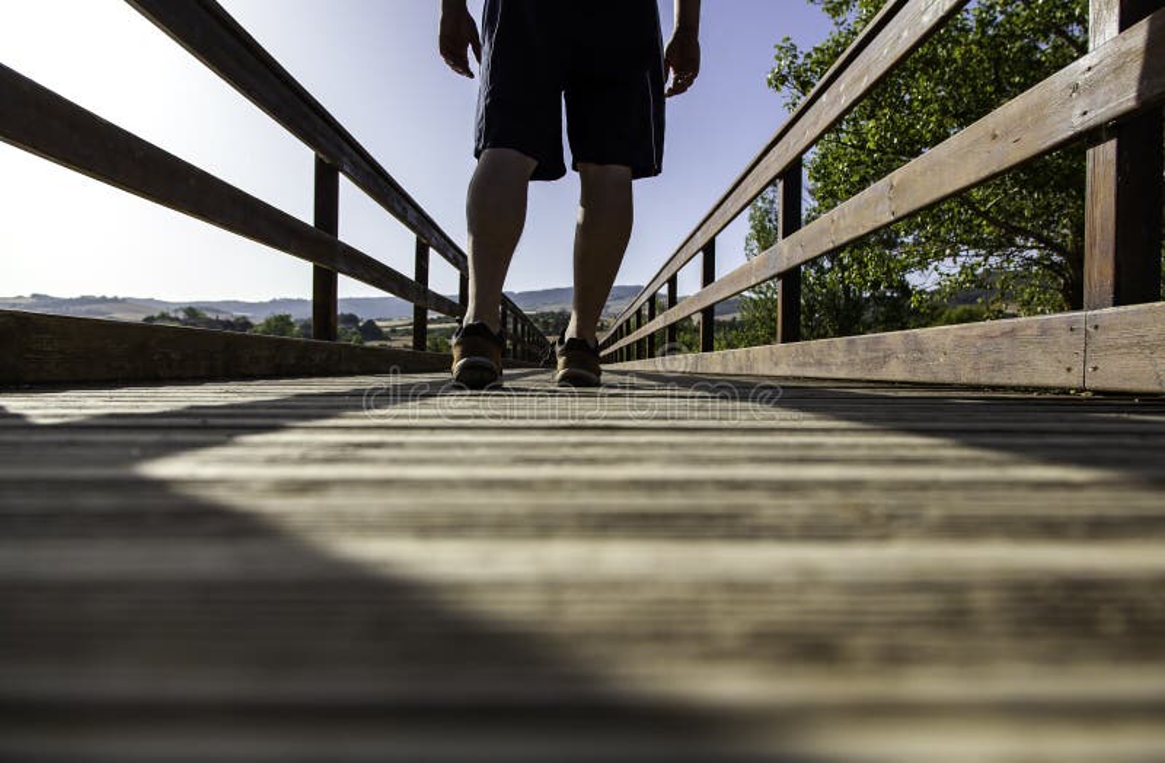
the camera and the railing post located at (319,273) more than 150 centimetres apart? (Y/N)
Y
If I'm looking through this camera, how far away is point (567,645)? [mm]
742 millimetres
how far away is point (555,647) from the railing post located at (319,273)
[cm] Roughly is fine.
331 centimetres
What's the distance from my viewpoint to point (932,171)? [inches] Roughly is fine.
93 inches
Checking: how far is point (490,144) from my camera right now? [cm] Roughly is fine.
230 centimetres
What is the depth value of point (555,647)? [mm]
741 millimetres
